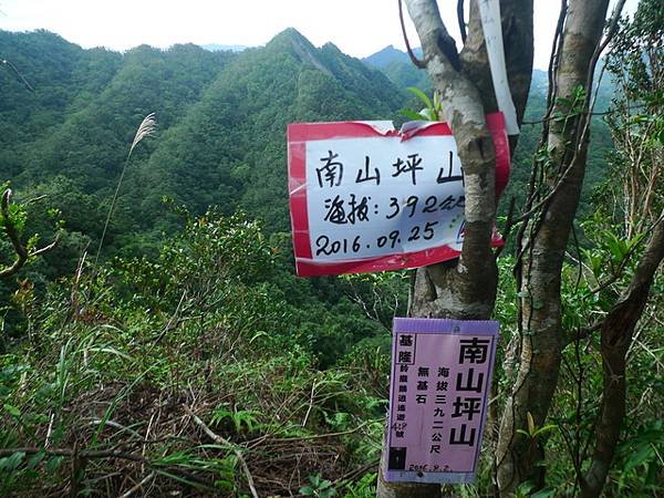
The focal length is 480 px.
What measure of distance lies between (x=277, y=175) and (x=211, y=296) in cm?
2042

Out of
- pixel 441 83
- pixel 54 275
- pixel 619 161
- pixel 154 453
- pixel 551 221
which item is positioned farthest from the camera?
pixel 54 275

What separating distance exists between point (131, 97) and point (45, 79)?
14.2 feet

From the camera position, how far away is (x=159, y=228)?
17.2m

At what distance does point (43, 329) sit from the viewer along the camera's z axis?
7.85 feet

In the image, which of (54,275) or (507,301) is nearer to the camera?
(507,301)

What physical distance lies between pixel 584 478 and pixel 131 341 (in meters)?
1.92

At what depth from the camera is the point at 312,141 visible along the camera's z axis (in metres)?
0.92

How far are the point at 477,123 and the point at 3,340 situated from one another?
2327 millimetres

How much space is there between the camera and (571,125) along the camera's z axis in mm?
1195

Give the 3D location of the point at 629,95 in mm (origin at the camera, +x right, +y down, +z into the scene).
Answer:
(3308, -1706, 5312)

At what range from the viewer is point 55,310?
2.63m

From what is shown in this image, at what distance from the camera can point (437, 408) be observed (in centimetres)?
108

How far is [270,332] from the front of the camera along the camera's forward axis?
4.32m

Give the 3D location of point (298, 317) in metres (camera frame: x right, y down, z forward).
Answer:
(-0.66, 1.34, 9.37)

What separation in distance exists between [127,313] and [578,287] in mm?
3244

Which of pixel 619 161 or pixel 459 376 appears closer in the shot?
pixel 459 376

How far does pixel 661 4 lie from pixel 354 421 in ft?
14.3

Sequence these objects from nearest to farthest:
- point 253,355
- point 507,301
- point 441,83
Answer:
point 441,83
point 507,301
point 253,355

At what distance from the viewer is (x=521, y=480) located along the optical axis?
1325 millimetres

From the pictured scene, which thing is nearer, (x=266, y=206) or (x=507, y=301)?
(x=507, y=301)

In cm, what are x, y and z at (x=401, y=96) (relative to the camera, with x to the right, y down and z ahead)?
(540, -1188, 3725)

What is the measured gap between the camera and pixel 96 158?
21203 mm
